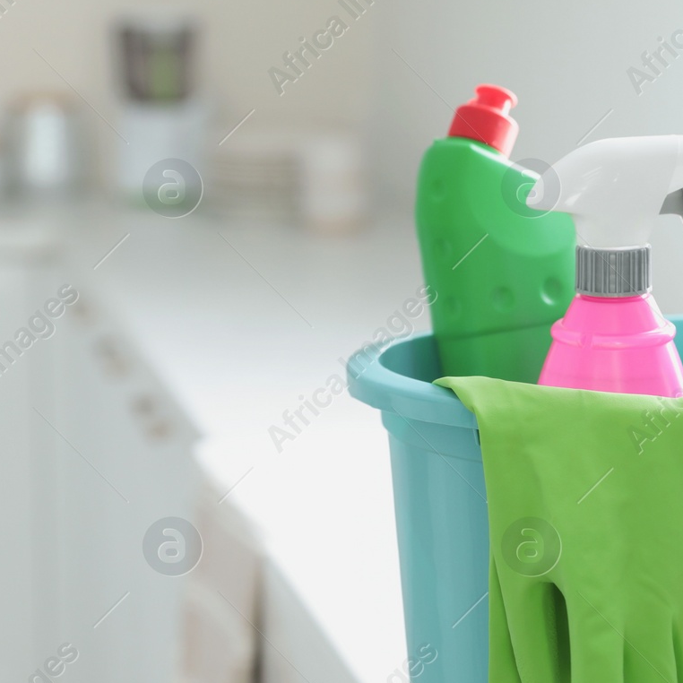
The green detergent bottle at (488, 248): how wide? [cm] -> I'd say 8.4 centimetres.
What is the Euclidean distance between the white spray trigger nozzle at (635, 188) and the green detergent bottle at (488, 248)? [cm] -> Just about 11.4 centimetres.
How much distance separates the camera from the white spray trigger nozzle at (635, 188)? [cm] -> 101.5 centimetres, roughly.
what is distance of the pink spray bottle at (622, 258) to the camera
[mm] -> Close to 1016 millimetres.
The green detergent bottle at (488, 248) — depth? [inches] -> Roughly 43.4 inches from the viewpoint.
